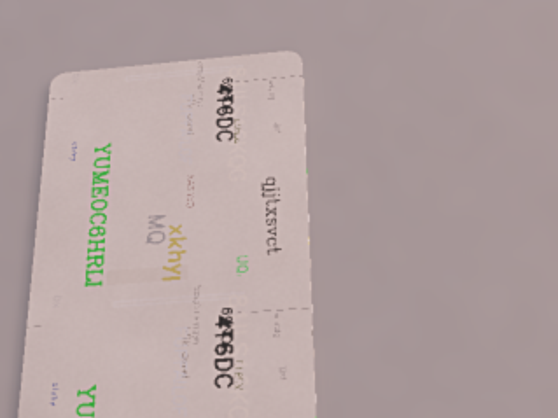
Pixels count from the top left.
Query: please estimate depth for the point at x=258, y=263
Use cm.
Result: Around 16.8 centimeters.
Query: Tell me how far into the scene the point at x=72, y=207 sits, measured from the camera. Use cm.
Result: I'd say 17.9 centimeters.
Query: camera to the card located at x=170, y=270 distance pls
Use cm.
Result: Roughly 17.0 centimeters.
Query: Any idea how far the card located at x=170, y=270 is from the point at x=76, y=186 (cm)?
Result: I'd say 2.8 centimeters.
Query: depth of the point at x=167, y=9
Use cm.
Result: Around 20.2 centimeters.
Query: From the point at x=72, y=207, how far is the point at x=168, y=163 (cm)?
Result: They're about 2.1 centimeters apart.
